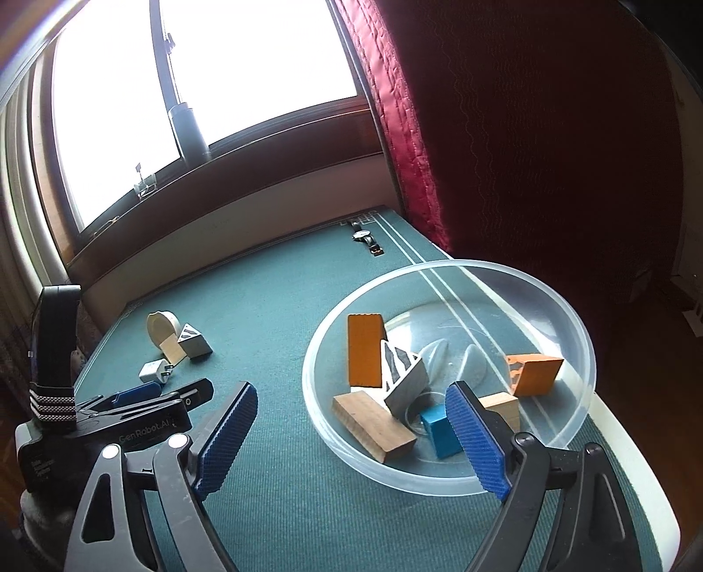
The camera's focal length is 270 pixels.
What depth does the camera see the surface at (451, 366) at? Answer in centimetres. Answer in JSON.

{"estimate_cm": 21.0}

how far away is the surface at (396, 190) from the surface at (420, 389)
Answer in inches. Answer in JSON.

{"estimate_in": 17.1}

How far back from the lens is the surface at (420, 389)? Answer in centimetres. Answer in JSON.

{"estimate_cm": 19.3}

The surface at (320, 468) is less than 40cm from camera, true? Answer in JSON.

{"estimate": true}

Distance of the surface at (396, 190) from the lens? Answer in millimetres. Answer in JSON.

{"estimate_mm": 506}

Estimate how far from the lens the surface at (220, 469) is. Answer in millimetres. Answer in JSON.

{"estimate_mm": 68}

